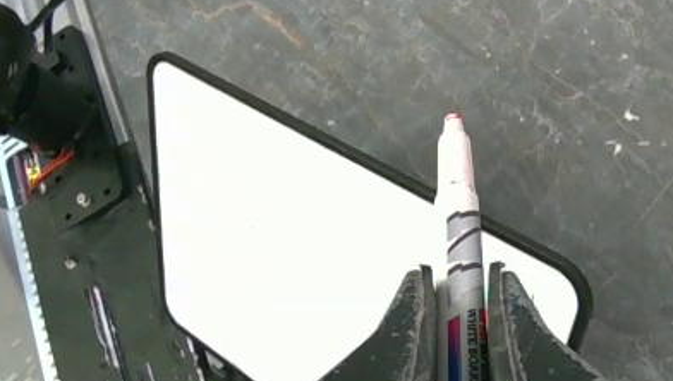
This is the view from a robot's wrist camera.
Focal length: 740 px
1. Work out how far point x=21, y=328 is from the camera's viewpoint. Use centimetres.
65.1cm
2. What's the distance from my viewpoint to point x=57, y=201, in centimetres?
67.4cm
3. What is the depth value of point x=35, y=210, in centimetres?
69.0cm
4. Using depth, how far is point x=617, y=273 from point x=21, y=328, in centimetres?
47.6cm
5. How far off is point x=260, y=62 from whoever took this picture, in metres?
0.638m
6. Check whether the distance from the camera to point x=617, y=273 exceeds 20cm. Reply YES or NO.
YES
